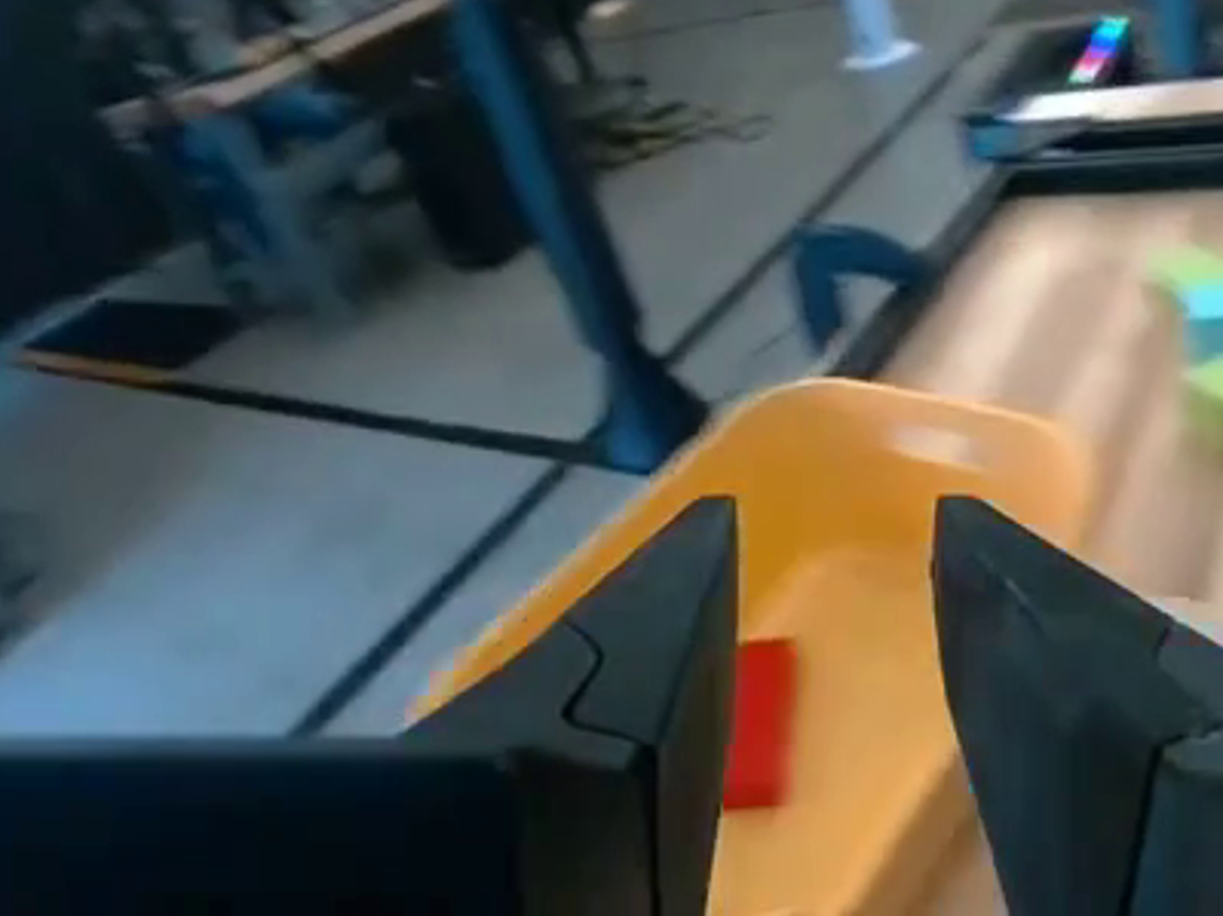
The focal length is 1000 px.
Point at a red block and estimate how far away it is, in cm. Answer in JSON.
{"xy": [755, 721], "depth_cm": 34.3}
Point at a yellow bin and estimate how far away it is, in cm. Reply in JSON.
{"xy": [810, 534], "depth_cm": 41.0}
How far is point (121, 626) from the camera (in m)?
2.236
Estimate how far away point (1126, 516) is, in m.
0.395
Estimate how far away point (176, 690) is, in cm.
197.8
